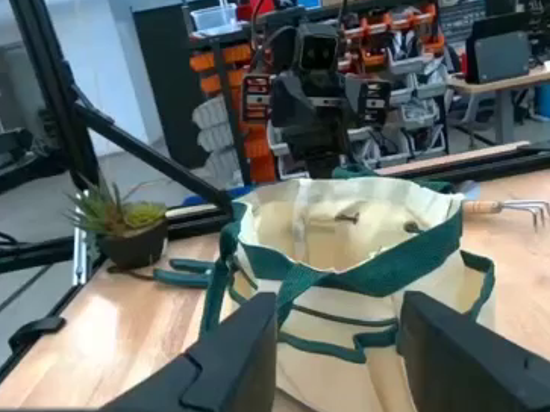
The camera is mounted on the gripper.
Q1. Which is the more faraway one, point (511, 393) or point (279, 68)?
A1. point (279, 68)

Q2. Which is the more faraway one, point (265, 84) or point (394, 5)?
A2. point (394, 5)

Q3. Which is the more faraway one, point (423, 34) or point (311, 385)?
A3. point (423, 34)

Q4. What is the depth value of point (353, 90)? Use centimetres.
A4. approximately 57.3 cm

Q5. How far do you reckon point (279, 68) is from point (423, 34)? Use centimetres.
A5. approximately 187.3 cm

